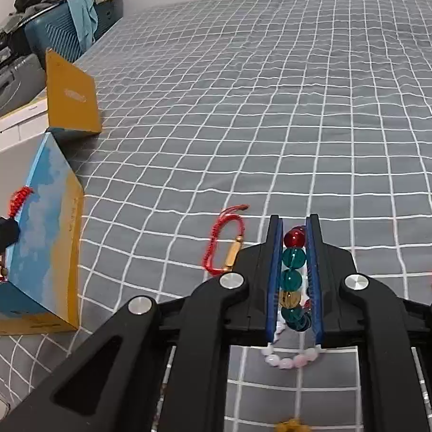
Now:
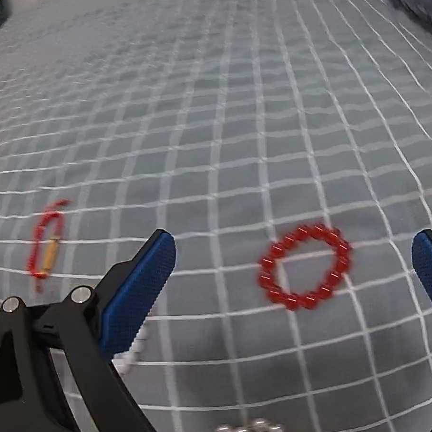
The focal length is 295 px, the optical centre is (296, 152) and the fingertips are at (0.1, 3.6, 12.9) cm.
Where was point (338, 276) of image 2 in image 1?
out of view
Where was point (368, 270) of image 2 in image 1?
out of view
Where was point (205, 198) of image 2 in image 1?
[389, 219]
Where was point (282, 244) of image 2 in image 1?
out of view
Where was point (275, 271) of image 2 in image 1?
out of view
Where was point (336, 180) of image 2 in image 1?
out of view
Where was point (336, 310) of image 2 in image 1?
out of view
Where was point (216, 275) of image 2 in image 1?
[404, 279]
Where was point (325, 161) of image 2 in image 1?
out of view
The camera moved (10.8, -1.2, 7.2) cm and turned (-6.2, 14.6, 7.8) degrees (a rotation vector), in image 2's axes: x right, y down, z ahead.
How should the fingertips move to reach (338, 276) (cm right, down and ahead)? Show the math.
Match in image 1: out of view, so can't triangulate
Depth ≈ 21.3 cm
Right of the camera ≈ 3.3 cm
Down from the camera ≈ 9.7 cm
From the fingertips = (right, down, depth) − fingertips = (3.3, 9.7, 21.3) − (0.1, 3.6, 12.9) = (3.2, 6.1, 8.4) cm
If I closed now, would that point be between the fingertips? no
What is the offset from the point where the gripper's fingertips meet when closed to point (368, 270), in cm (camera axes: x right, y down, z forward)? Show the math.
Match in image 1: out of view, so can't triangulate
Depth ≈ 21.6 cm
Right of the camera ≈ 5.7 cm
Down from the camera ≈ 9.4 cm
From the fingertips = (right, down, depth) − fingertips = (5.7, 9.4, 21.6) − (0.1, 3.6, 12.9) = (5.6, 5.8, 8.7) cm
If I closed now, would that point be between the fingertips? no
